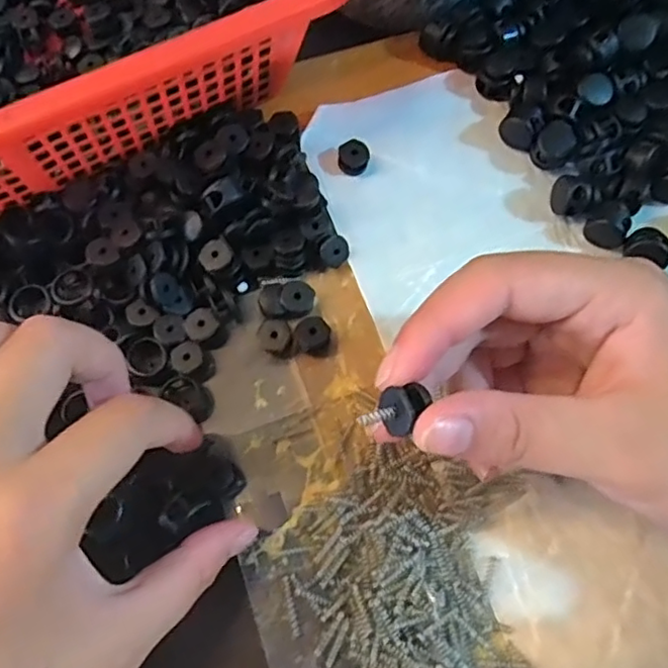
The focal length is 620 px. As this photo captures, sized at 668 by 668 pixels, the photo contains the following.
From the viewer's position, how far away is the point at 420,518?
0.222 meters

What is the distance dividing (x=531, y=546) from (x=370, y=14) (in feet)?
0.825

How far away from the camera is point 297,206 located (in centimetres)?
25.3

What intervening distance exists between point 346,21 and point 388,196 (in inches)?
4.15

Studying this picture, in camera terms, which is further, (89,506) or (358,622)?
(358,622)

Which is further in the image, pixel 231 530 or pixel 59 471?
pixel 231 530

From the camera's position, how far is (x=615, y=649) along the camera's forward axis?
21.3cm

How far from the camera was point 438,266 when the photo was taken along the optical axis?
26.6 cm

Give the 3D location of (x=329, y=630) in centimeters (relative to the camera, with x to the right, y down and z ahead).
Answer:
(-0.1, 10.1, 21.4)

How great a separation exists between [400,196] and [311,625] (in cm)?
17.8

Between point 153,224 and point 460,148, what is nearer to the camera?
point 153,224

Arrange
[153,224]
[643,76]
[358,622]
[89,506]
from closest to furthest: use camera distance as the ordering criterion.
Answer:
[89,506], [358,622], [153,224], [643,76]

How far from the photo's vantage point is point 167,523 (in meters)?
0.216

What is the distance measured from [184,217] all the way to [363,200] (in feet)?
0.257

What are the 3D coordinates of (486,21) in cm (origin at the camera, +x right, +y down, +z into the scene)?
(7.1, -14.7, 29.6)

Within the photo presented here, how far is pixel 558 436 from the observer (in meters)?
0.161

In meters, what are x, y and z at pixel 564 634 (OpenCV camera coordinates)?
(0.078, 0.101, 0.214)

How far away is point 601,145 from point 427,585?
7.39 inches

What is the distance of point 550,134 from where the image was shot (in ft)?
0.903

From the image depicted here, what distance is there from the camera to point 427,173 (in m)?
0.284

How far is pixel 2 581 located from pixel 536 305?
0.151 m

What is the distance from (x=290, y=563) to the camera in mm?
223

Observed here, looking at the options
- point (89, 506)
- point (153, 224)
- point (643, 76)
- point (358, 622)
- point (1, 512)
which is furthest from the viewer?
point (643, 76)
